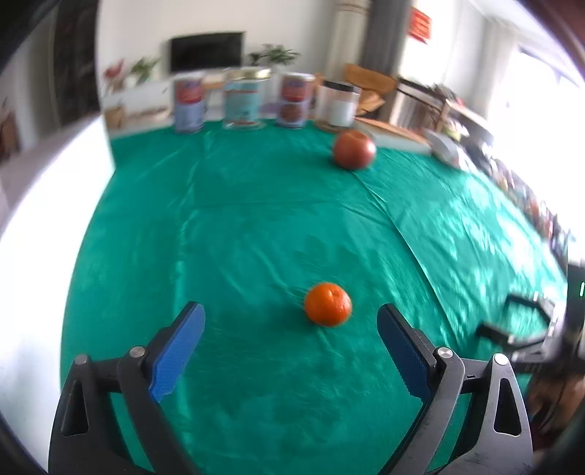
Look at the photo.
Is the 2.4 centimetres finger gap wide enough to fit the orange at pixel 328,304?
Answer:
no
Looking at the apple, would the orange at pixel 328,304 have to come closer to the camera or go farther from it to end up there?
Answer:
farther
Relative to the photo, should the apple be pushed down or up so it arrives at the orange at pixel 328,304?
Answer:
down
